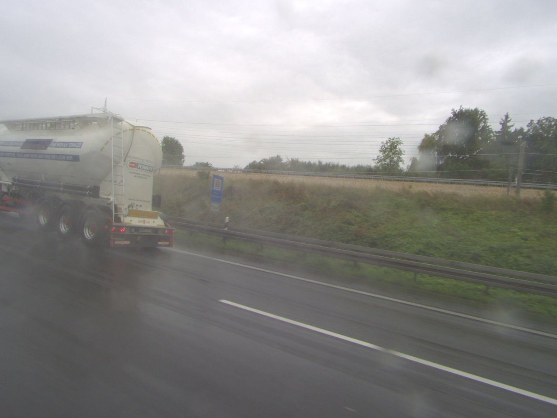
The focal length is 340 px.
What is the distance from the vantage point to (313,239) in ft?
42.5

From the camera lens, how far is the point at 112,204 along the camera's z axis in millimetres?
9998

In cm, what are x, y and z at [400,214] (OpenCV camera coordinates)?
(594, 28, 1681)

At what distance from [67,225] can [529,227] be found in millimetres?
16824

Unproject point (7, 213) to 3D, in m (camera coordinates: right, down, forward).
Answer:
(-10.52, 0.18, 13.14)

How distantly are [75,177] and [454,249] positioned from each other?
1346 centimetres

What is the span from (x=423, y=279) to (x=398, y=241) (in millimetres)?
3105

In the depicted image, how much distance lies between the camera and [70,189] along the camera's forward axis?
10834 mm

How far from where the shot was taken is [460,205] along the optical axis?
668 inches

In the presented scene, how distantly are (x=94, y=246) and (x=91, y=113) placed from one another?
11.2 ft

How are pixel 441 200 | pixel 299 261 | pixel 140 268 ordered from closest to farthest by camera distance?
pixel 140 268
pixel 299 261
pixel 441 200

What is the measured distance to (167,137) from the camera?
10.2 m

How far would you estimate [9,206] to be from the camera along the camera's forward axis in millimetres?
12133

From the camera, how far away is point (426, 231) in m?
15.1

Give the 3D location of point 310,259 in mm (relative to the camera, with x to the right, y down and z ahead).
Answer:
(1202, 1823, 12778)

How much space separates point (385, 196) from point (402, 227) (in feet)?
12.6

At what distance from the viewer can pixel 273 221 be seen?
1801 cm

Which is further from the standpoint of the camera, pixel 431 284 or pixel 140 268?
pixel 431 284

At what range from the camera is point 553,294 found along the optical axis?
9.15 m

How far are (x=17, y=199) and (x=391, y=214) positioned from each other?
15.6 m

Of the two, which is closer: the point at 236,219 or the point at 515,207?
the point at 515,207

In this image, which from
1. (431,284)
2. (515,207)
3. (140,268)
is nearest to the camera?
(140,268)

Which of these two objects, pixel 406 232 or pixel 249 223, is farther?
pixel 249 223
